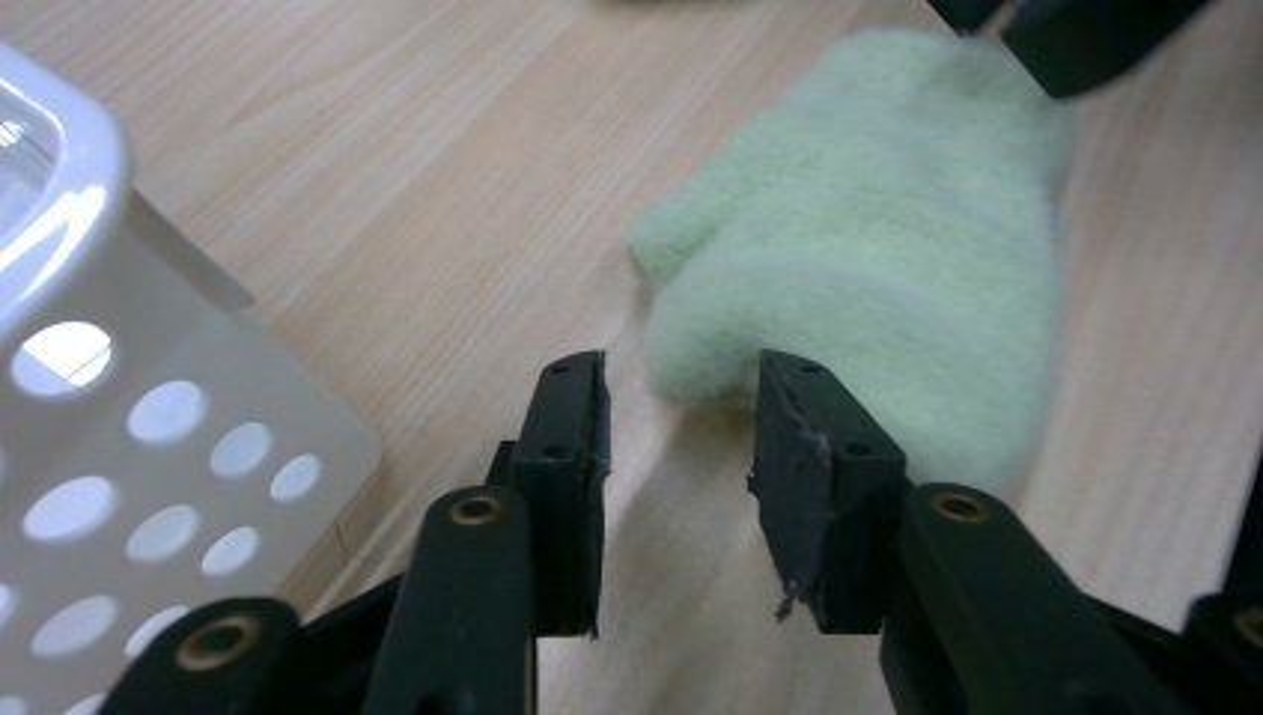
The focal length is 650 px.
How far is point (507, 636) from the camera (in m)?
0.053
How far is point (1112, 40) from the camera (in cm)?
11.1
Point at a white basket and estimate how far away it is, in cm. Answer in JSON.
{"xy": [186, 454], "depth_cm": 8.9}
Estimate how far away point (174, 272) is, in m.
0.076
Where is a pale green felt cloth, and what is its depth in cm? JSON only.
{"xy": [853, 248], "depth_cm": 11.8}
